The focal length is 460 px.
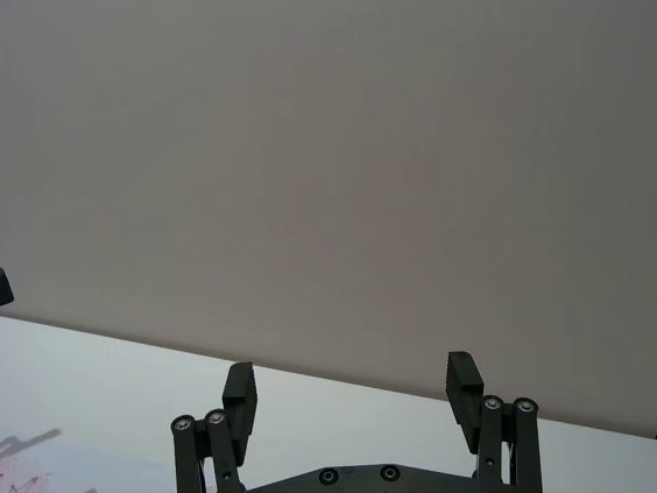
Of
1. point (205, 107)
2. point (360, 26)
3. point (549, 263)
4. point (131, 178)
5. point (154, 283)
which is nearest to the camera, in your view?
point (360, 26)

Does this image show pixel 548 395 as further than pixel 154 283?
No

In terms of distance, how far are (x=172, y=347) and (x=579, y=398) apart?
0.416 meters

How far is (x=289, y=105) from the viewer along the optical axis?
367 mm

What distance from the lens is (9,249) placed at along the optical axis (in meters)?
0.527

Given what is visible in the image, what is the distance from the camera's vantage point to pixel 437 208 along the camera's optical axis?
1.203 feet

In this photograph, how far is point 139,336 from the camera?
523mm

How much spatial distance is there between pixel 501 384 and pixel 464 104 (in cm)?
25.3

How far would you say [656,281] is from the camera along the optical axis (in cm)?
34.0

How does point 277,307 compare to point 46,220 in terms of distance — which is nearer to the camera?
point 277,307

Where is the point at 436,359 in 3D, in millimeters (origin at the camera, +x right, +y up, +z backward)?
(101, -106, -425)

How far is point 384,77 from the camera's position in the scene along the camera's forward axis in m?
0.338

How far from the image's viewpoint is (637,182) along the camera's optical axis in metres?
0.316

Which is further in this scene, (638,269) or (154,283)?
(154,283)

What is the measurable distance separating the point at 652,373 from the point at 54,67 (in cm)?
57.9

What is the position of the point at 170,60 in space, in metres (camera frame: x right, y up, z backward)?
(-0.129, 0.153, -0.379)

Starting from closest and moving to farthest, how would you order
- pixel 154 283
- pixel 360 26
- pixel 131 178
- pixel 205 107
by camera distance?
pixel 360 26 < pixel 205 107 < pixel 131 178 < pixel 154 283

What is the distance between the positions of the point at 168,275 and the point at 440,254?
10.91 inches

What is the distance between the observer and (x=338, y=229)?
0.400m

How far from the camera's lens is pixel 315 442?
0.391m

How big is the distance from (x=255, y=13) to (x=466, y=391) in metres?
0.313

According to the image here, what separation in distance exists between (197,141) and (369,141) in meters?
0.153

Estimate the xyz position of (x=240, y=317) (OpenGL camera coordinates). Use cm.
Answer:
(-9.0, -7.3, -47.2)
